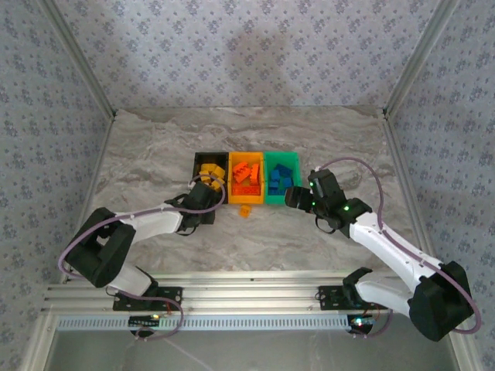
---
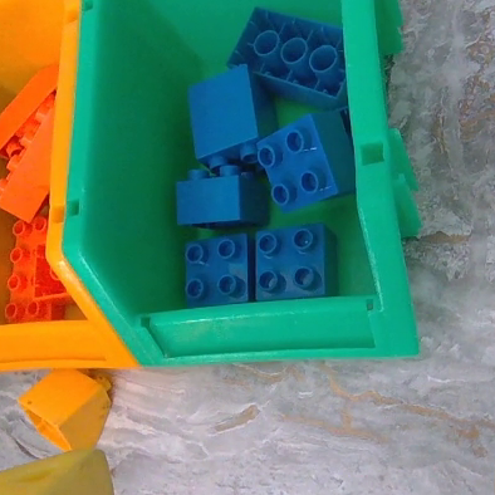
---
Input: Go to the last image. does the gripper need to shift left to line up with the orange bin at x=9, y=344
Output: Yes.
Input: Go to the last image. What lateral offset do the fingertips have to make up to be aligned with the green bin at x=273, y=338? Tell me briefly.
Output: Best guess: 11 mm to the left.
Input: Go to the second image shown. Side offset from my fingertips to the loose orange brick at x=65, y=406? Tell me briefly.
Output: Around 114 mm to the left.
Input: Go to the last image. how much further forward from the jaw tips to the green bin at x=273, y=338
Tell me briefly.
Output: 91 mm forward.
